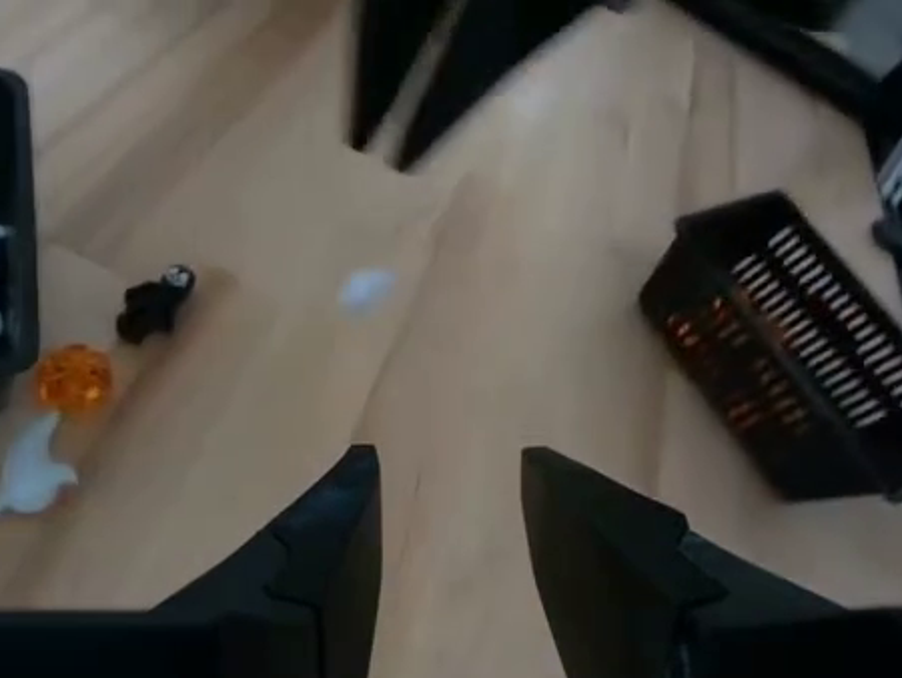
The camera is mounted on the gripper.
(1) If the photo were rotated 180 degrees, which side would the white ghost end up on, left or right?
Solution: right
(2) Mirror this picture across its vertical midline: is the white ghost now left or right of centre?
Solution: right
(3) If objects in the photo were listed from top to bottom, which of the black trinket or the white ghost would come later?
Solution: the white ghost
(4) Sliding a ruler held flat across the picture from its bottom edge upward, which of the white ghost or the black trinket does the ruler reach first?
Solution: the white ghost
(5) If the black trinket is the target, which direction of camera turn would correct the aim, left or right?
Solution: left
